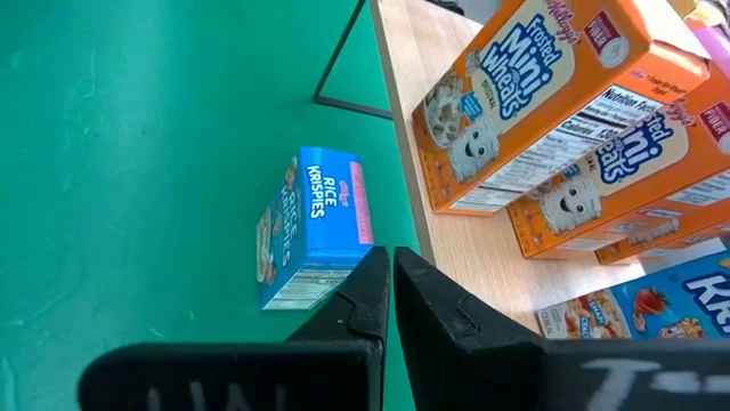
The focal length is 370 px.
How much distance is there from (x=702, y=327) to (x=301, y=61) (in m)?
0.421

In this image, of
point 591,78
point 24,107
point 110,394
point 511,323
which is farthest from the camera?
point 24,107

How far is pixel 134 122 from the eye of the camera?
31.4 cm

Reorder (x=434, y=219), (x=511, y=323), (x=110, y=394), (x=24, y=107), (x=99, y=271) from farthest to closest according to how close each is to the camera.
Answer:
1. (x=24, y=107)
2. (x=99, y=271)
3. (x=434, y=219)
4. (x=511, y=323)
5. (x=110, y=394)

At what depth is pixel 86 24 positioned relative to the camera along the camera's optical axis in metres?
0.337

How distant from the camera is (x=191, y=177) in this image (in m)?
0.313

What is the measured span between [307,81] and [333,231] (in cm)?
27.7

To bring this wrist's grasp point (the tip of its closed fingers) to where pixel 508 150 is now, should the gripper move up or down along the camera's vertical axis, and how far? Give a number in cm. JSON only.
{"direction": "up", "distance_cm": 4.2}

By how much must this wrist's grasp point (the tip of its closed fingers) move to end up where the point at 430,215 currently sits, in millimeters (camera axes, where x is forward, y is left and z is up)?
(99, -29, 12)

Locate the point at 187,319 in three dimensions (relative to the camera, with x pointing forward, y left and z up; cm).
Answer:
(26.3, 12.3, -8.3)

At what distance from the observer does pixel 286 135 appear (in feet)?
1.245

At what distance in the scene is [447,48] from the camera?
30.6cm

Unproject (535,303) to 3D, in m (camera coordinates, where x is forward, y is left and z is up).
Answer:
(0.212, -0.100, -0.057)

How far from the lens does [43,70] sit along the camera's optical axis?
0.300 meters

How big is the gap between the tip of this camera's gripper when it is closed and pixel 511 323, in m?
0.048

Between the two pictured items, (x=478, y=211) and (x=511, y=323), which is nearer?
(x=511, y=323)

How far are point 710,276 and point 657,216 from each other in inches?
1.94

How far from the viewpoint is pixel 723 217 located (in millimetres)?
202

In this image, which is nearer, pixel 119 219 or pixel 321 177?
pixel 321 177

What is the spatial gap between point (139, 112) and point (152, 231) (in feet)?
0.369

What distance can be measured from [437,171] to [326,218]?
68 mm

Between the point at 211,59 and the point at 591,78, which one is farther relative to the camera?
the point at 211,59

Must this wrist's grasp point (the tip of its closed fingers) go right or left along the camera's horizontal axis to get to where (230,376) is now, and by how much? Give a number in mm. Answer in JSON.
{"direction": "left", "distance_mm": 23}

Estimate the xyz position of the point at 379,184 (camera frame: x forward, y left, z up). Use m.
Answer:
(0.403, -0.020, 0.020)

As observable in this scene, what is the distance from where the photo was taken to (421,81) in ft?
0.876

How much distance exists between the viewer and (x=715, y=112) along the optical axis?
150mm

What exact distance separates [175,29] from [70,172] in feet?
0.629
